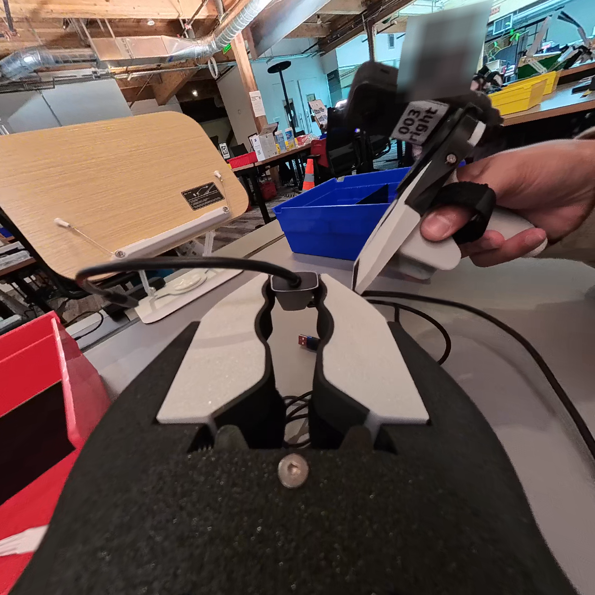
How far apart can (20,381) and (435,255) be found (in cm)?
48.0

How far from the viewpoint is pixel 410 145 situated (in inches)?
73.78

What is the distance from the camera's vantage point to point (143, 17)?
3.900m

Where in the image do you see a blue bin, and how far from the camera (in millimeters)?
(325, 215), 416 millimeters

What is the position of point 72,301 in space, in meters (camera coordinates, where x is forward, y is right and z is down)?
(2.967, -2.672, 0.042)

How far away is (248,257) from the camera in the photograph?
0.612 meters

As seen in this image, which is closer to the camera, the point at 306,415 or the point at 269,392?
the point at 269,392

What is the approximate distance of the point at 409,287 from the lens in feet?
1.109

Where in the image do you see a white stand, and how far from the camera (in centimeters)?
(180, 296), 51.4 centimeters

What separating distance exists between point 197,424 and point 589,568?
19.8cm

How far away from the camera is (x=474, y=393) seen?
0.656ft

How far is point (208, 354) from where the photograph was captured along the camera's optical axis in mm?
80

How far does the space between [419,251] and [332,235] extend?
0.894ft

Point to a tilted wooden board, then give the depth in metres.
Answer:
(106, 187), 0.396 metres

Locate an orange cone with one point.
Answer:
(308, 174)

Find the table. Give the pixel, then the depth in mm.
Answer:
[531,322], 241 mm

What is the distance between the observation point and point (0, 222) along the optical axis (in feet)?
3.962

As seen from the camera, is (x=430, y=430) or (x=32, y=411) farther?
(x=32, y=411)

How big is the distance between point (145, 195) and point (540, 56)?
10.361 feet

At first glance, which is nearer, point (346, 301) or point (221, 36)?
point (346, 301)

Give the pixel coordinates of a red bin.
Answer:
(35, 386)

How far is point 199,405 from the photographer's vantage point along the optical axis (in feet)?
0.213

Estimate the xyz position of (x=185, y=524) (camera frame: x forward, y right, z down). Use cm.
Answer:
(4.2, -1.9, 3.8)
